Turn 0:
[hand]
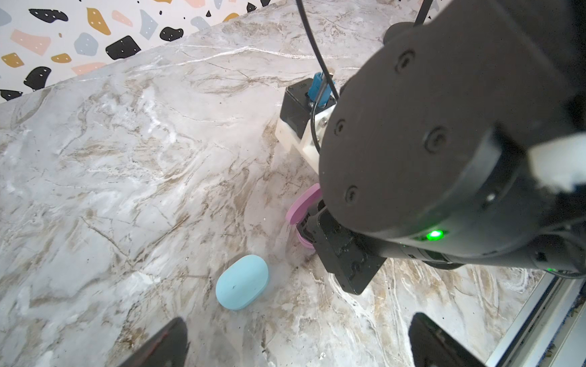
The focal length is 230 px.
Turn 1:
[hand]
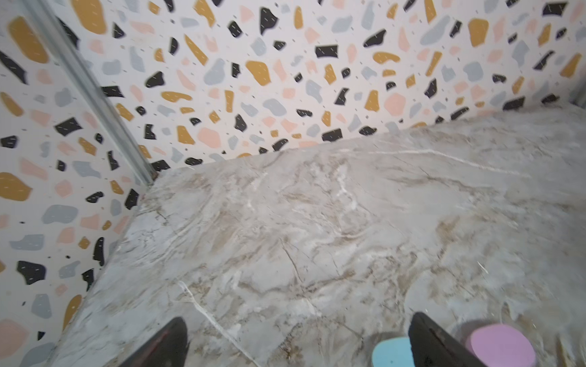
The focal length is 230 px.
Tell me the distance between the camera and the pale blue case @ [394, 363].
Roughly 22.4 cm from the viewpoint.

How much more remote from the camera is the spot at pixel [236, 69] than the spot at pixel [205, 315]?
Close to 21.5 cm.

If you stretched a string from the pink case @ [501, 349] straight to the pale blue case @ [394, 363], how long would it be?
About 11.9 cm, straight-line.

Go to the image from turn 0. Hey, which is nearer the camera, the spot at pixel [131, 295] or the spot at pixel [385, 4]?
Going with the spot at pixel [131, 295].

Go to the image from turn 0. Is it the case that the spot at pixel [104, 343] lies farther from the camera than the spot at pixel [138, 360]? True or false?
True.

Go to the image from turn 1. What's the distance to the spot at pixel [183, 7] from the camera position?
Around 46.5 cm.

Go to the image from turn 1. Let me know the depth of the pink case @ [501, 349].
Looks like 22.6 cm.

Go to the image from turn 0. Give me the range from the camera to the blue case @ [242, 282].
The blue case @ [242, 282] sits about 23.2 cm away.

